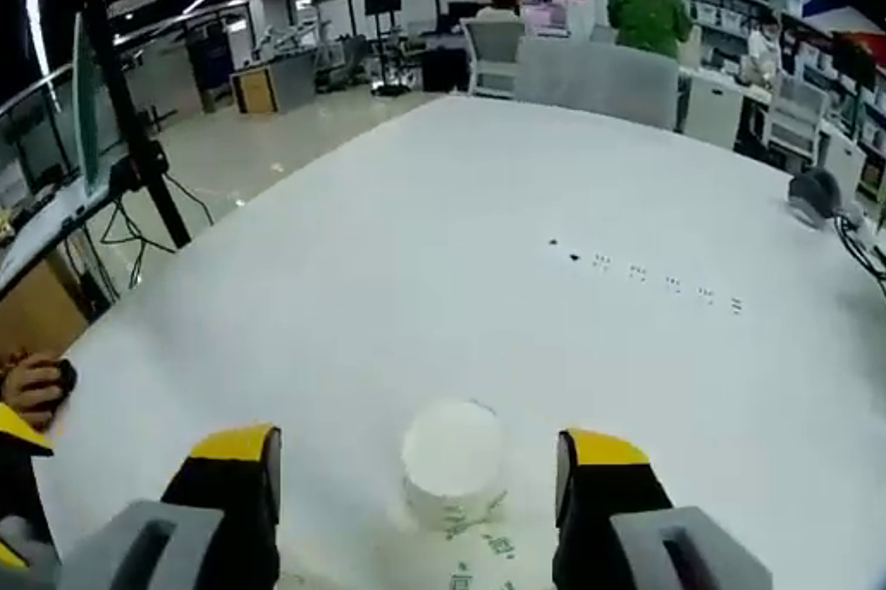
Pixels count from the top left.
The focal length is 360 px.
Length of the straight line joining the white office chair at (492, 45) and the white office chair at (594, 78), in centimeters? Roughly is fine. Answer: approx 128 cm
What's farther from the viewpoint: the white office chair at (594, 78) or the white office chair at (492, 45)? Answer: The white office chair at (492, 45) is the farther one.
